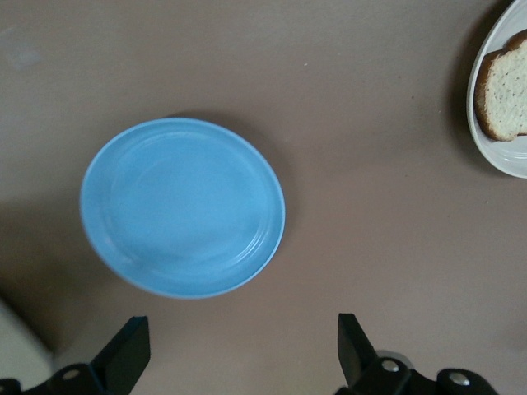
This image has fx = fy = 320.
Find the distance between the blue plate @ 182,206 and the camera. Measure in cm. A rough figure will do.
It's 33 cm away.
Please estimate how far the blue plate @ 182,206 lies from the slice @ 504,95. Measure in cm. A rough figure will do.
Looks like 33 cm.
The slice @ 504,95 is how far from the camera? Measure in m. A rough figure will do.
Around 0.30 m.
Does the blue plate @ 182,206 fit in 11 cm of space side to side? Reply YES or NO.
NO
